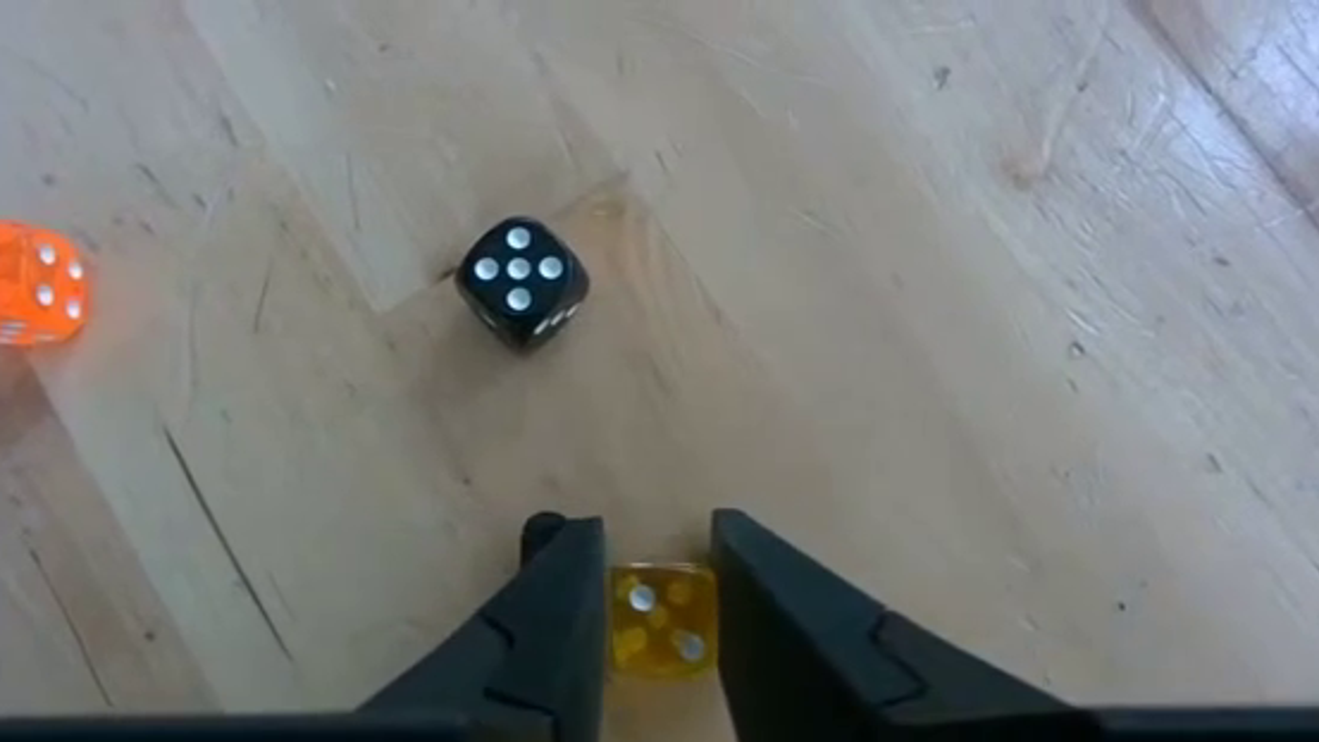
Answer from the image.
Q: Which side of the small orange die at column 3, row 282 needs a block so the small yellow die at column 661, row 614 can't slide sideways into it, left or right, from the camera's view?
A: Right.
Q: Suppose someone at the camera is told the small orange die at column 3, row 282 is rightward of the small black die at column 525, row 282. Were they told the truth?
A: No.
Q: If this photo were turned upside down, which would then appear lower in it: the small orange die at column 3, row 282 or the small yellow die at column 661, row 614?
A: The small orange die.
